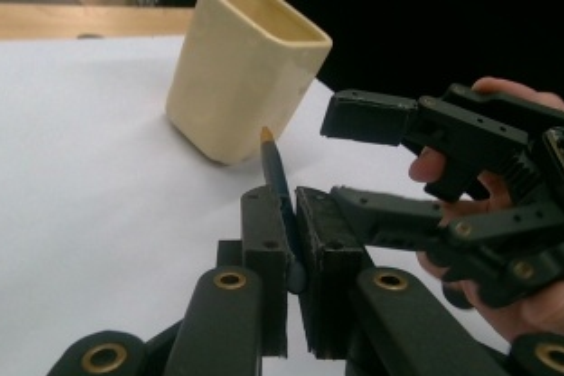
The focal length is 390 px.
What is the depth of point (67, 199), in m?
0.236
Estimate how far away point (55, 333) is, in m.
0.183
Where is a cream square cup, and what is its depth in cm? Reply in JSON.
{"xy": [243, 76], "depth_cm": 26.1}
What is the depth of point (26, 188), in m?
0.229
